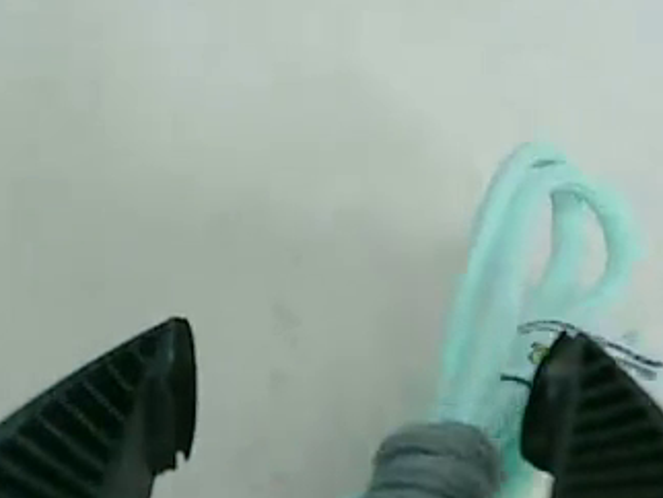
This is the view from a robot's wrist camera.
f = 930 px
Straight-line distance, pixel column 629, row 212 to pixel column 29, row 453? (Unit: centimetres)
23.3 centimetres
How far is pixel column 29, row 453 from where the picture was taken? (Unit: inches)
4.0 inches
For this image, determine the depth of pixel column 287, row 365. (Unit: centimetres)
32.9 centimetres
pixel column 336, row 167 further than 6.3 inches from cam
yes
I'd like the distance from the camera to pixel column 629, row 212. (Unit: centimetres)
29.6 centimetres
